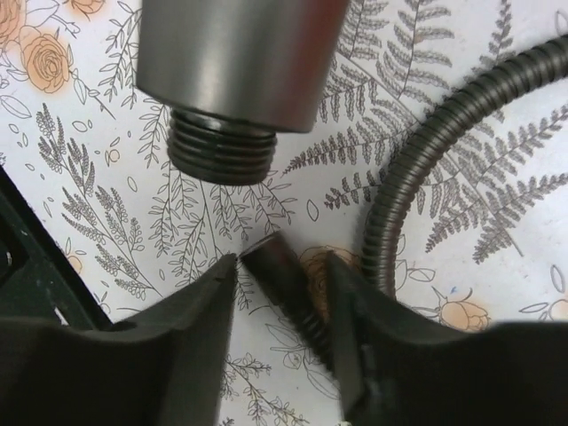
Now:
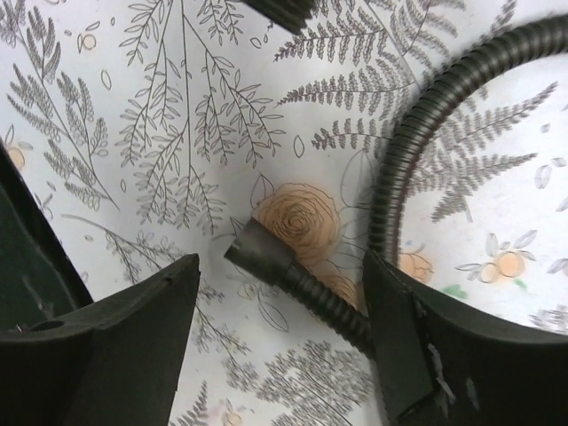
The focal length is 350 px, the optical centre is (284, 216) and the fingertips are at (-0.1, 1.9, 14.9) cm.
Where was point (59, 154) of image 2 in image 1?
[107, 255]
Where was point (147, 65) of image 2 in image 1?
[162, 164]
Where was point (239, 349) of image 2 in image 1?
[296, 421]
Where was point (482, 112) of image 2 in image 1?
[503, 135]
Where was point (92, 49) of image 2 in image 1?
[117, 161]
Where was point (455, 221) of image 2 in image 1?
[503, 258]
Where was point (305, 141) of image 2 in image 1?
[318, 204]
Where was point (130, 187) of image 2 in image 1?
[168, 275]
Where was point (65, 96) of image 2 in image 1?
[103, 205]
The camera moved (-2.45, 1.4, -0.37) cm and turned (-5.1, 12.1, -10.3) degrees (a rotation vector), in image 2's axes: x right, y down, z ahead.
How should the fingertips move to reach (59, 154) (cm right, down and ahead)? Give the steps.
In image 1: (107, 255)
Lens distortion: small
With the camera's turn undone = (107, 255) rotated by (5.1, -12.1, 10.3) degrees = (0, 183)
Parallax in x = 0 − 59 = -59 px
Pixels from centre = 0 − 284 = -284 px
Depth = (focal length × move right − pixels from centre × move ahead) ÷ parallax = (350 × (-2.45) − (-284) × (-0.37)) ÷ (-59) = (-857.5 − 105.08) ÷ (-59) = -962.58 ÷ (-59) = 16.3 cm
Right of the camera = (x − centre x) × depth ÷ focal length = (59 − 284) × 16.3 ÷ 350 = -10.5 cm
Down from the camera = (y − centre y) × depth ÷ focal length = (154 − 216) × 16.3 ÷ 350 = -2.9 cm
From the fingertips = (right, down, depth) − fingertips = (-10.5, -2.9, 16.3) − (-0.1, 1.9, 14.9) = (-10.4, -4.8, 1.4) cm
Is that point where the fingertips would close? no
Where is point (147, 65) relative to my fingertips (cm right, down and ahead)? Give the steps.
In image 1: (162, 164)
Lens distortion: small
With the camera's turn undone = (162, 164) rotated by (5.1, -12.1, 10.3) degrees = (84, 94)
Parallax in x = 84 − 147 = -63 px
Pixels from centre = 84 − 284 = -200 px
Depth = (focal length × move right − pixels from centre × move ahead) ÷ parallax = (350 × (-2.45) − (-200) × (-0.37)) ÷ (-63) = (-857.5 − 74) ÷ (-63) = -931.5 ÷ (-63) = 14.8 cm
Right of the camera = (x − centre x) × depth ÷ focal length = (147 − 284) × 14.8 ÷ 350 = -5.8 cm
Down from the camera = (y − centre y) × depth ÷ focal length = (65 − 216) × 14.8 ÷ 350 = -6.4 cm
From the fingertips = (right, down, depth) − fingertips = (-5.8, -6.4, 14.8) − (-0.1, 1.9, 14.9) = (-5.7, -8.3, -0.1) cm
Is that point where the fingertips would close? no
